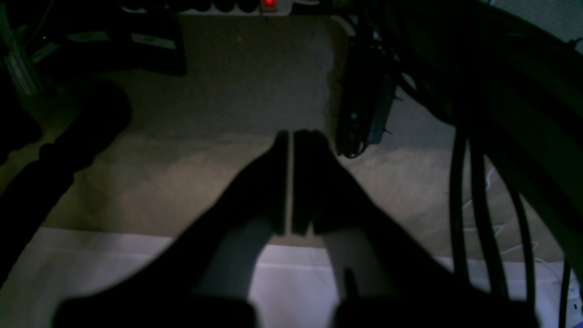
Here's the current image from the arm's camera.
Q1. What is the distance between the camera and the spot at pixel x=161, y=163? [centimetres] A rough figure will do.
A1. It's roughly 65cm from the lens.

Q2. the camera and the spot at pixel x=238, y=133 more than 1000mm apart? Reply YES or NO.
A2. NO.

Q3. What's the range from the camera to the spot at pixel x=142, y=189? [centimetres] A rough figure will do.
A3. I'd estimate 71cm.

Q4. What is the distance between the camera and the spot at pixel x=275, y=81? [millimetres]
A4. 516mm, roughly.

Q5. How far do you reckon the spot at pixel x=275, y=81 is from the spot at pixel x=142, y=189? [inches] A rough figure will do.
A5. The distance is about 20in.

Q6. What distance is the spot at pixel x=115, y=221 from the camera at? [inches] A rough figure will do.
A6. 32in, roughly.

